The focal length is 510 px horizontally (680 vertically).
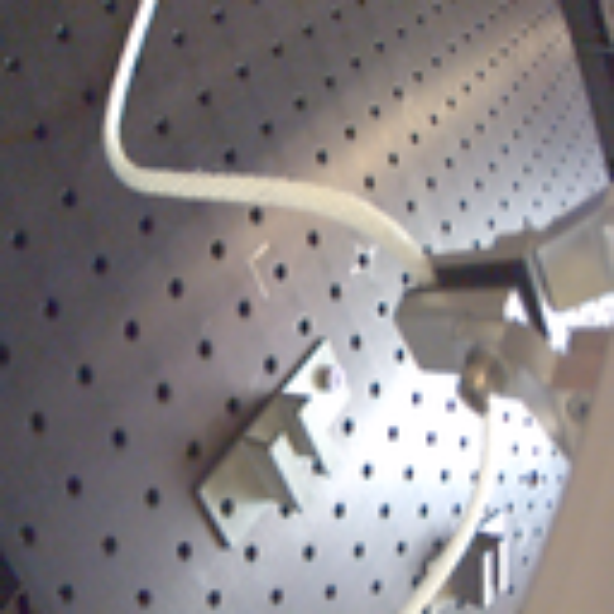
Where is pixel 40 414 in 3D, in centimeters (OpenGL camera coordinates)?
(-11.0, -3.2, -18.4)

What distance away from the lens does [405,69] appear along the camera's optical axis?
1.012ft

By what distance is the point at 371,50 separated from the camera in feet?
0.955

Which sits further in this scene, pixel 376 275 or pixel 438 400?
pixel 438 400

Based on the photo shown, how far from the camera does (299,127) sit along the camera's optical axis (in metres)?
0.258

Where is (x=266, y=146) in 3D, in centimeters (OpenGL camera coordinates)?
(-2.3, 6.1, -24.5)

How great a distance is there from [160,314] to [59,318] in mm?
44

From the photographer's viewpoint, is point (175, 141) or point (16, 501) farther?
point (175, 141)

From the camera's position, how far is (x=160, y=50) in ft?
0.697

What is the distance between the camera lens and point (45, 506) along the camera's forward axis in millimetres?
178

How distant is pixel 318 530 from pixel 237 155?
15.0 centimetres

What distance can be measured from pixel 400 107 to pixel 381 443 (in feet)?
0.510

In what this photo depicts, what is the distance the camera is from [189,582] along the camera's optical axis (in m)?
0.214

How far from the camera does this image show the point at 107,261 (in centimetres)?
19.8

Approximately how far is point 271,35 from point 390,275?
12.4 centimetres

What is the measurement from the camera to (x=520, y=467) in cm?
37.8

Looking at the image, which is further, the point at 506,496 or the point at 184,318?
the point at 506,496
